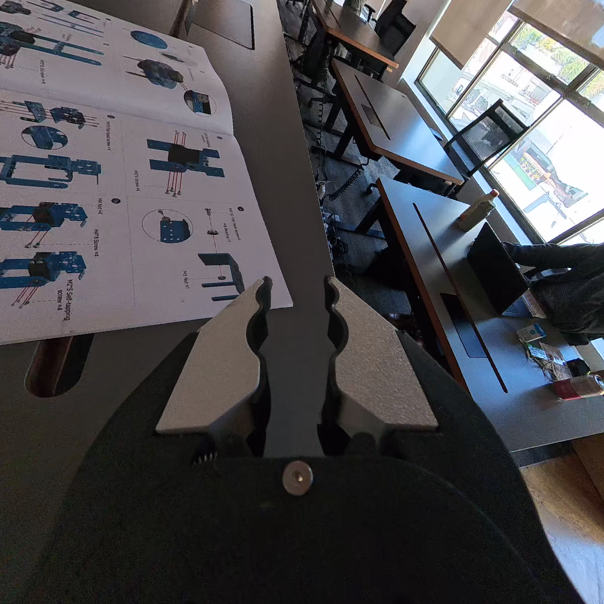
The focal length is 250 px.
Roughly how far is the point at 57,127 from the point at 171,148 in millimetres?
75

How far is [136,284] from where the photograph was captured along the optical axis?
0.15 meters

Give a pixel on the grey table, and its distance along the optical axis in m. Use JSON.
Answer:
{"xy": [281, 131], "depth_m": 0.316}

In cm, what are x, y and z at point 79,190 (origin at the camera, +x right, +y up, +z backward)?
(-15.1, 7.5, -17.2)

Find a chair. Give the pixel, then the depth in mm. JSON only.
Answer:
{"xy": [487, 137], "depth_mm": 1988}

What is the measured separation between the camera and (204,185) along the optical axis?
218 millimetres

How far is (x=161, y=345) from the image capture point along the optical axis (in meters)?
0.14

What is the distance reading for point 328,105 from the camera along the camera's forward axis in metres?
3.19

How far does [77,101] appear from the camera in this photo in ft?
0.69

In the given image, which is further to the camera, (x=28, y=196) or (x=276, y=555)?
(x=28, y=196)

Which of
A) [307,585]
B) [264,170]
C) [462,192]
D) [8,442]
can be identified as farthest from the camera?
[462,192]

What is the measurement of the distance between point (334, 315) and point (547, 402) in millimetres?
1181

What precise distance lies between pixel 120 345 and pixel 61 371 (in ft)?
0.08

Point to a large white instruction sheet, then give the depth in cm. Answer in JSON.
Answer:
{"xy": [131, 183], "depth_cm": 19.1}

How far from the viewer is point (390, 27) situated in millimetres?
2591

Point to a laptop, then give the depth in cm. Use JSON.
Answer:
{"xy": [496, 271], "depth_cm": 98.8}

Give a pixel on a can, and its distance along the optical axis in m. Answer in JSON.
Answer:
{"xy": [578, 387], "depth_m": 0.855}

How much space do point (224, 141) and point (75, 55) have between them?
133 mm

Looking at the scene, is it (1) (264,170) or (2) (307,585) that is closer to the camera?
(2) (307,585)

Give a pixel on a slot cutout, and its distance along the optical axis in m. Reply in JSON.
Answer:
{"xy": [55, 369], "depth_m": 0.121}

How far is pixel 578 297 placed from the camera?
1078 millimetres

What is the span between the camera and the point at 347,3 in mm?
3404

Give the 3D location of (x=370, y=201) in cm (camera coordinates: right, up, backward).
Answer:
(65.6, 96.3, -242.8)
